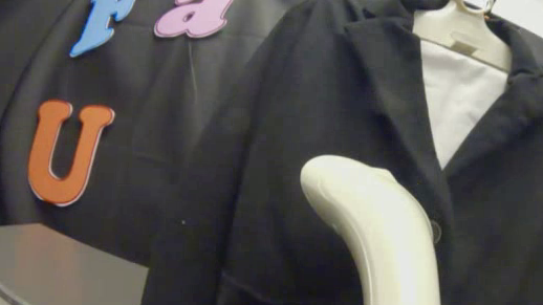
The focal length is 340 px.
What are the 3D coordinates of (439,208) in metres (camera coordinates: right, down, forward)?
(0.129, 0.048, 0.234)

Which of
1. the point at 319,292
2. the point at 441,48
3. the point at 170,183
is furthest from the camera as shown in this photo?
the point at 170,183

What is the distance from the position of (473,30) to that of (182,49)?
0.719 metres

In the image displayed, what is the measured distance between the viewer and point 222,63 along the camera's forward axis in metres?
0.834

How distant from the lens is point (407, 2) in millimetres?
354

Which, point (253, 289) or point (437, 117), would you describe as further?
point (437, 117)

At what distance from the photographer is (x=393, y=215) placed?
0.132 meters

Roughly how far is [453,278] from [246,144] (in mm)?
209

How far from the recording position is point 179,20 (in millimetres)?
868

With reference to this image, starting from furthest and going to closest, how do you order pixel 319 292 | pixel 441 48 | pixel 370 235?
pixel 441 48
pixel 319 292
pixel 370 235

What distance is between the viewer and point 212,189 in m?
0.264

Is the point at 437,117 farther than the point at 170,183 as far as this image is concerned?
No

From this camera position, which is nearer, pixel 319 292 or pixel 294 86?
pixel 319 292

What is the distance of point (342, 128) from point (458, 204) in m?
0.123

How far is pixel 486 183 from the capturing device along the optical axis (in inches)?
9.90

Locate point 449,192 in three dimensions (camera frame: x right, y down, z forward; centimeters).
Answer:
(14.4, 3.5, 24.6)

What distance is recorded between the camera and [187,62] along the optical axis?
2.763 ft

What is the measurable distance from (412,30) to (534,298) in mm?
354

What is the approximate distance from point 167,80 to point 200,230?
692 millimetres

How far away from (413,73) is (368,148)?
10.0 cm

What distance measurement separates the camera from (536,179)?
247 mm

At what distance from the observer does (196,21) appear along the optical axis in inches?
33.92

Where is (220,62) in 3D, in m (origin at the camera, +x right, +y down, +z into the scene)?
(-0.148, -0.262, 0.835)
